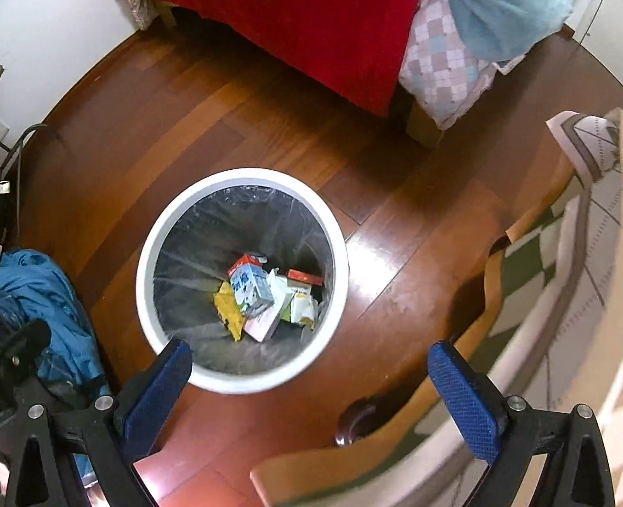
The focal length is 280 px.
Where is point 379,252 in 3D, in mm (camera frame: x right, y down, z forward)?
(137, -3, 560)

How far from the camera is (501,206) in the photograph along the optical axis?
22.24 inches

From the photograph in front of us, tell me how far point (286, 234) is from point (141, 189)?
52.3cm

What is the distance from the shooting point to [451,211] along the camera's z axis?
1.872ft

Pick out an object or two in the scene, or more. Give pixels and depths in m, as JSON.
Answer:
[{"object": "small red-edged box", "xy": [305, 279], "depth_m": 0.440}, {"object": "round white trash bin", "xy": [145, 279], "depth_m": 0.300}, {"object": "crumpled yellow wrapper", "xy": [229, 316], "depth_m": 0.422}, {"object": "blue-and-white milk carton", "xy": [249, 291], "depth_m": 0.418}]

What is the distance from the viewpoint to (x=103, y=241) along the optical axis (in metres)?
0.631

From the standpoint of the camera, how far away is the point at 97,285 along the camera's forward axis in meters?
0.596

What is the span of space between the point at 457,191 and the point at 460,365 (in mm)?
603

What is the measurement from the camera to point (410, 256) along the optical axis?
1.813 ft

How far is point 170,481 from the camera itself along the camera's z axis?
0.447 meters

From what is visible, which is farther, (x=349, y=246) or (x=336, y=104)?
(x=336, y=104)

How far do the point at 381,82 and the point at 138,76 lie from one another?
3.350 ft

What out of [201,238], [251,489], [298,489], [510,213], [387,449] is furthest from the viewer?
[510,213]

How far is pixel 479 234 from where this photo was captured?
551 mm

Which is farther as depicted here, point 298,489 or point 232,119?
point 232,119

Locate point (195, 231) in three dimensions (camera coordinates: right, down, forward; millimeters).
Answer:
(-157, -31, 362)

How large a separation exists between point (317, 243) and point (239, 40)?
958 millimetres

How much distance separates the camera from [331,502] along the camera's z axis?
13.5 cm
